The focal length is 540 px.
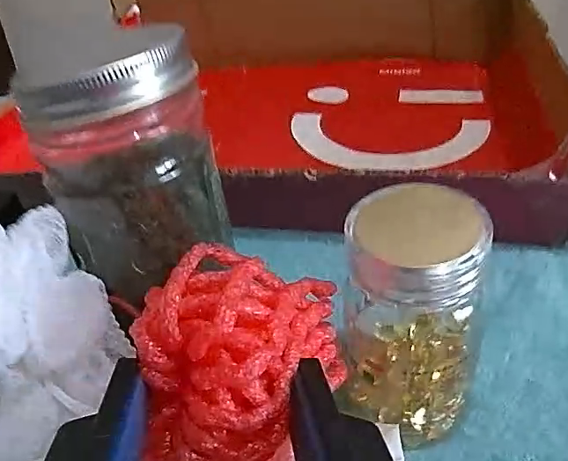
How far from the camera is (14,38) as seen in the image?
1622mm

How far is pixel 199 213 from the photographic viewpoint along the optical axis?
0.170 meters

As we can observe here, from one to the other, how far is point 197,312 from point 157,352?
0.040ft

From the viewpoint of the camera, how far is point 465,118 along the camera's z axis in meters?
0.357

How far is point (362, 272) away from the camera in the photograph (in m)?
0.140

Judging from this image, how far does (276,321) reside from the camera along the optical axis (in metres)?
0.111

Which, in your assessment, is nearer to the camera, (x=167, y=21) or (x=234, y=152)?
(x=234, y=152)

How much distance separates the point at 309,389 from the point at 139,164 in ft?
0.271

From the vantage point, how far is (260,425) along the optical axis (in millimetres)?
104

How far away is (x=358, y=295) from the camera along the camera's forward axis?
0.478 ft

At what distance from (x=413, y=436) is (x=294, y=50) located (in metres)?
0.391

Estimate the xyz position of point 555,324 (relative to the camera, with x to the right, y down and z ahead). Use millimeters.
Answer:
(113, 38, 202)

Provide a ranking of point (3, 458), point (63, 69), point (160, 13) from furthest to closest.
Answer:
point (160, 13) > point (63, 69) > point (3, 458)

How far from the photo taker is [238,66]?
19.81 inches

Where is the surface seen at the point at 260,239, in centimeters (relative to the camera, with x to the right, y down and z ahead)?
(-1.2, 0.5, 27.7)

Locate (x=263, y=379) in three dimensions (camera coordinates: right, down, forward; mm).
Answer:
(-4, 30, 106)

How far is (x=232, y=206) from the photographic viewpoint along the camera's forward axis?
0.271m

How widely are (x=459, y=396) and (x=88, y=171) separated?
13.4cm

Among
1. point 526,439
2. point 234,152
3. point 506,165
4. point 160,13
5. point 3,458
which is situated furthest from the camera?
point 160,13

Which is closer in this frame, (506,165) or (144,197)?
(144,197)

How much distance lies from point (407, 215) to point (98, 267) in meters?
0.097

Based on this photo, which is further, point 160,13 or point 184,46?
point 160,13

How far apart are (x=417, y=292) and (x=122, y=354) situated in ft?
0.269
